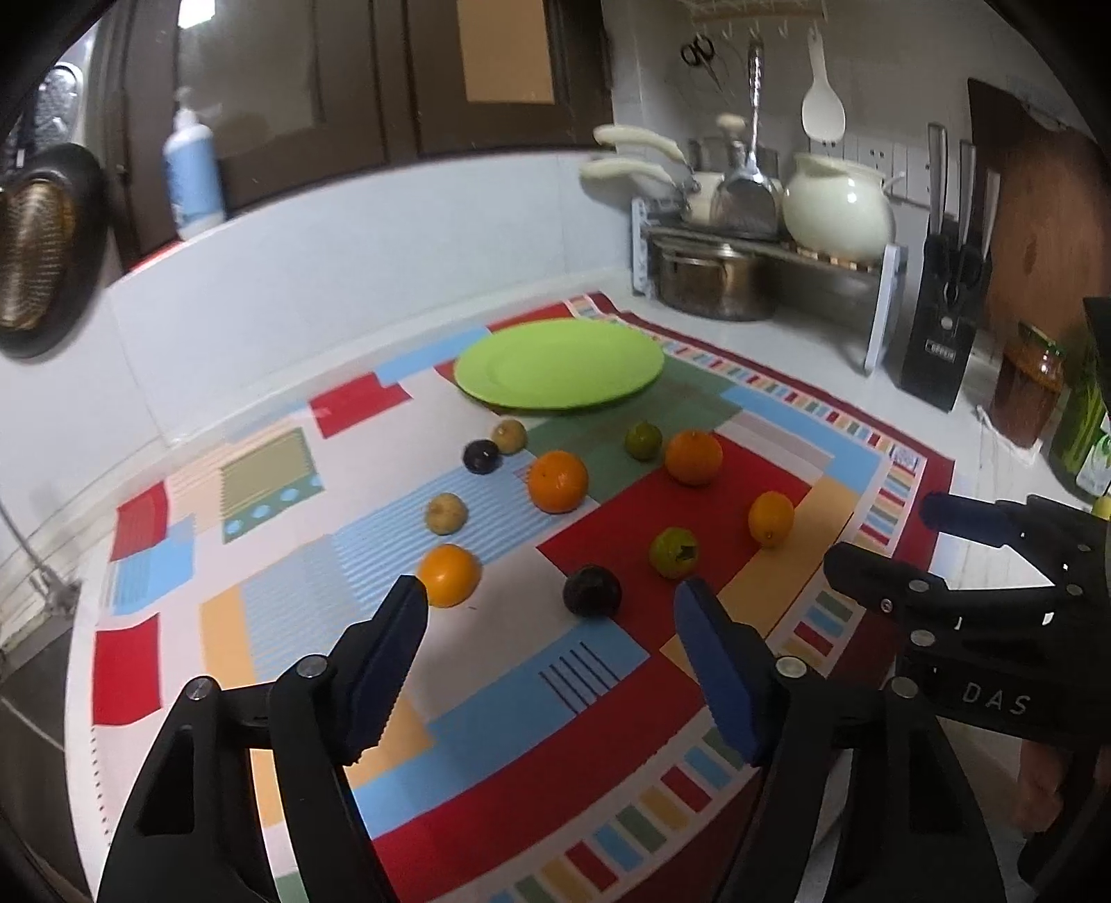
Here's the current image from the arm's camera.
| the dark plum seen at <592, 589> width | 3.1 centimeters. |
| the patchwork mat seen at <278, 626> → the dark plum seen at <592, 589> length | 20.2 centimeters. |
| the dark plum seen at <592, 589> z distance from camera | 21.2 centimeters. |
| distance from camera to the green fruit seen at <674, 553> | 22.3 centimeters. |
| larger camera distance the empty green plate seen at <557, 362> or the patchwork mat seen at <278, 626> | The empty green plate. |
